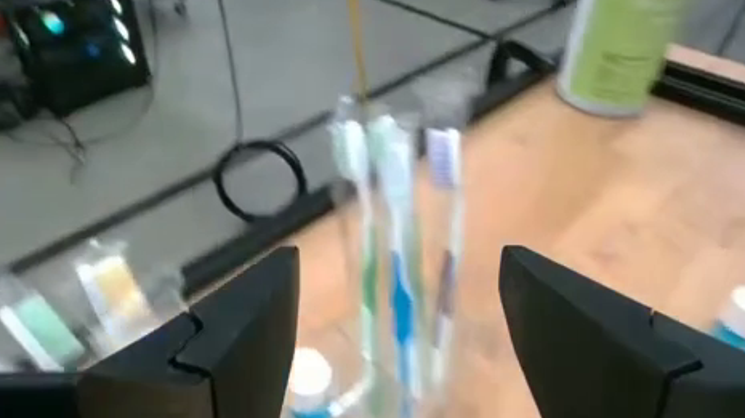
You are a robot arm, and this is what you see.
Q1. How far ahead along the tool axis is the toothbrush at x=439, y=136 from the TCP? In centimeters, please.
A1. 14.8

Q2. Side offset from my fingertips to the toothbrush at x=439, y=136? In centimeters, please.
A2. 3.3 to the right

